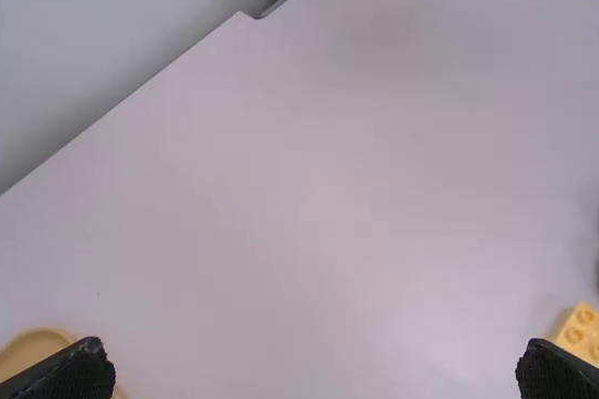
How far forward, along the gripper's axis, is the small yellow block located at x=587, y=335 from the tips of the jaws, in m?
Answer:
Along the gripper's pointing direction, the small yellow block located at x=587, y=335 lies ahead of the fingertips by 0.142 m.
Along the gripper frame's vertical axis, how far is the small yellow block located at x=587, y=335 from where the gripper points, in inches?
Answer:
The TCP, moving up or down in the tool frame to center on the small yellow block located at x=587, y=335, needs to go 4.9 in down.
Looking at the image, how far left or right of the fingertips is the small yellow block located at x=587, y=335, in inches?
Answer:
The left/right gap between the gripper fingers and the small yellow block located at x=587, y=335 measures 7.1 in to the right.
